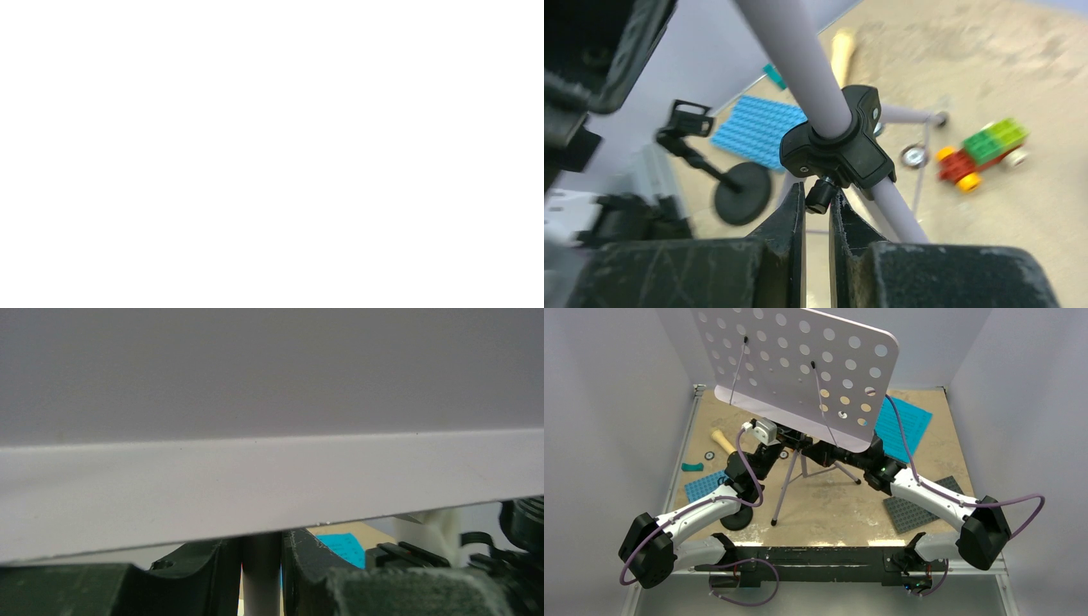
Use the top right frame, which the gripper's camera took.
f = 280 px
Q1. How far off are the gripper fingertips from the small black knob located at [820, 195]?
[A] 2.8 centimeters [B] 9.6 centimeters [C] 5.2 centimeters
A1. A

